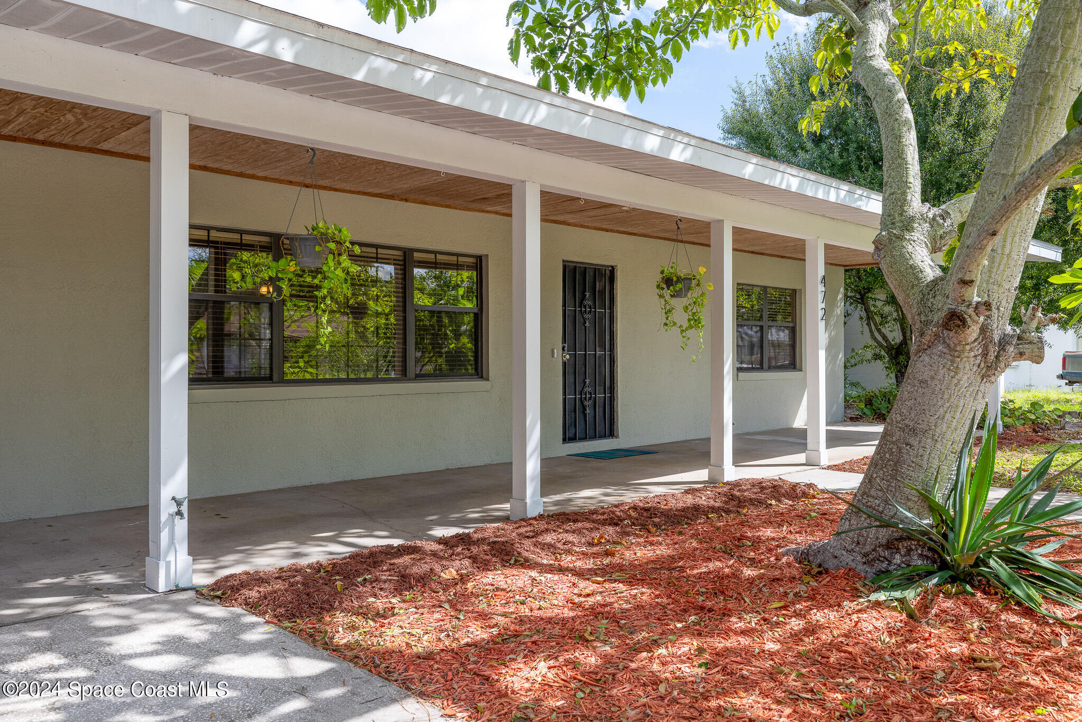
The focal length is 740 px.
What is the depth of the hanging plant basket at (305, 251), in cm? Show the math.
Edge pixels: (284, 250), (327, 250)
Real span ≈ 30.2 cm
Span in pixels = 327 − 284 = 43 px
Depth = focal length × real span / span in pixels = 740 × 30.2 / 43 = 519.7 cm
